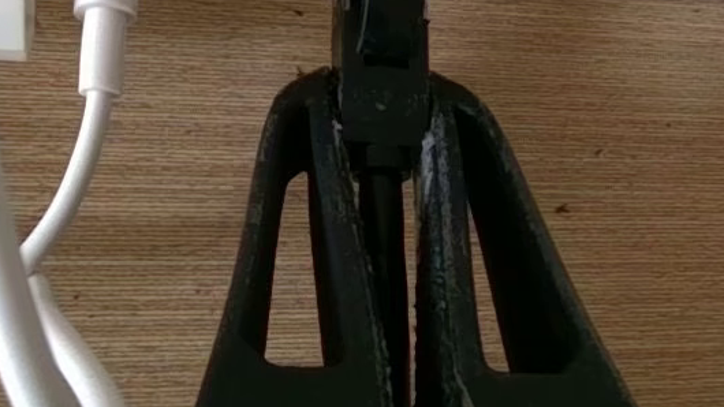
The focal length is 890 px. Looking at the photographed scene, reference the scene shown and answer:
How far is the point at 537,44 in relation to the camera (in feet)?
0.523

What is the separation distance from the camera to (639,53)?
165 mm

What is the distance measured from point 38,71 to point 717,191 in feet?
0.394

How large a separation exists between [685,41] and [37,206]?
120 mm

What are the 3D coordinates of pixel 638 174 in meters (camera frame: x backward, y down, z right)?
(-0.160, -0.005, 0.049)

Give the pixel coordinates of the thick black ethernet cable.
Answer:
(385, 18)

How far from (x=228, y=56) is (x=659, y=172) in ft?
0.260

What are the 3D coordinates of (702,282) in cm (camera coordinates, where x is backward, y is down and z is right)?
(-15.8, 1.3, 5.9)

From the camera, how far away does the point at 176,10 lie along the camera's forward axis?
0.143 meters

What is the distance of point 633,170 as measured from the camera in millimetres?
160

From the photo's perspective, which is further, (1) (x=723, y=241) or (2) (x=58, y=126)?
(1) (x=723, y=241)

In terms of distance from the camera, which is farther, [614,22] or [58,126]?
[614,22]

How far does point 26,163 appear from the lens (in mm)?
133

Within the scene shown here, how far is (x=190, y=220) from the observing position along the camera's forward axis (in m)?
0.137

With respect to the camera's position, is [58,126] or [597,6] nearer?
[58,126]

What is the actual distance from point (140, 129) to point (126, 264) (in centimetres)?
2.2

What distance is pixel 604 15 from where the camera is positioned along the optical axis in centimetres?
16.4

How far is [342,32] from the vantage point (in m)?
0.116
